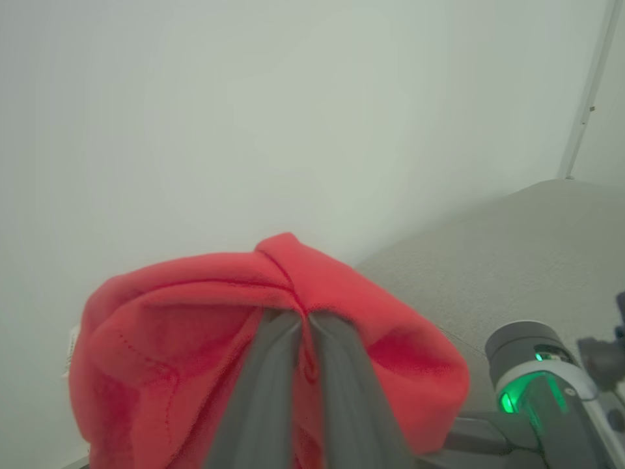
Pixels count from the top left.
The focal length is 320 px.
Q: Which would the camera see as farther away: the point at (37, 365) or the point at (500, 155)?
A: The point at (500, 155).
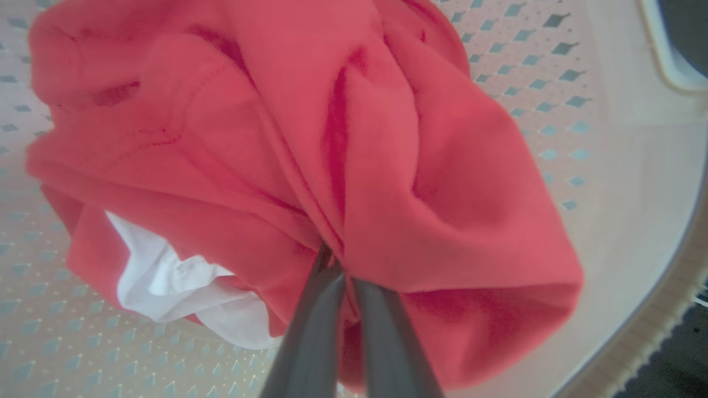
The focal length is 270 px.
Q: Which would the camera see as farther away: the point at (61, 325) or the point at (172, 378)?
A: The point at (172, 378).
